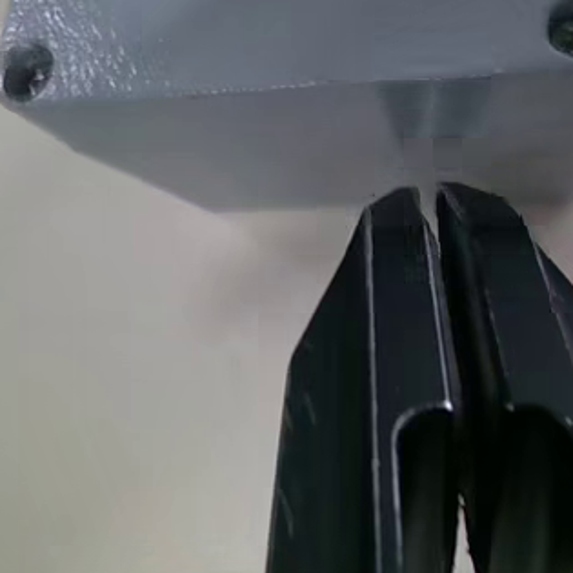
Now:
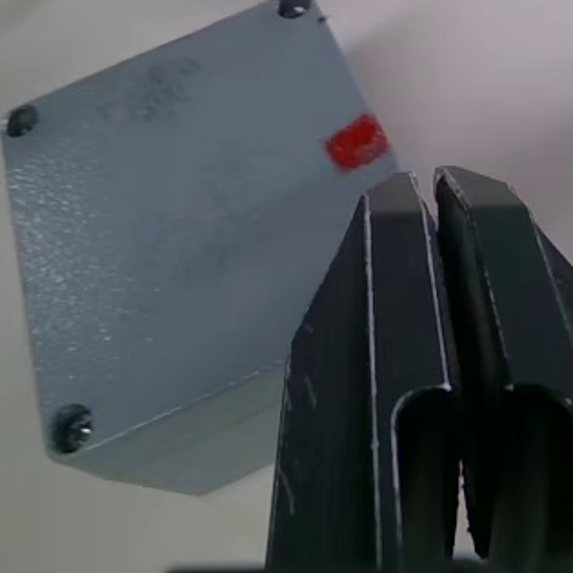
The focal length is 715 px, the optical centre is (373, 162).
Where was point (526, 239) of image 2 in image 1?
on the gripper
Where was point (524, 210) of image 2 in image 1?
on the gripper
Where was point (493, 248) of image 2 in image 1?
on the gripper
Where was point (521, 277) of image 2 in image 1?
on the gripper
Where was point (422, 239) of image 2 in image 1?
on the gripper
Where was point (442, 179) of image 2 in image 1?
on the gripper
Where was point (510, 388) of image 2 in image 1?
on the gripper
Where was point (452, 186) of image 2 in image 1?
on the gripper
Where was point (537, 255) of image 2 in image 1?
on the gripper
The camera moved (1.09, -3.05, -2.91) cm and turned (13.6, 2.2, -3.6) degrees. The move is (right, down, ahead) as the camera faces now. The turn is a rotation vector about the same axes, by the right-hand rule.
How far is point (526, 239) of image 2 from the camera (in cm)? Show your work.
Same point in image 1: it moves with the camera, so can't triangulate
Depth ≈ 7.3 cm
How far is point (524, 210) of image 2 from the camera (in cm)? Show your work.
Same point in image 1: it moves with the camera, so can't triangulate
Depth ≈ 7.8 cm
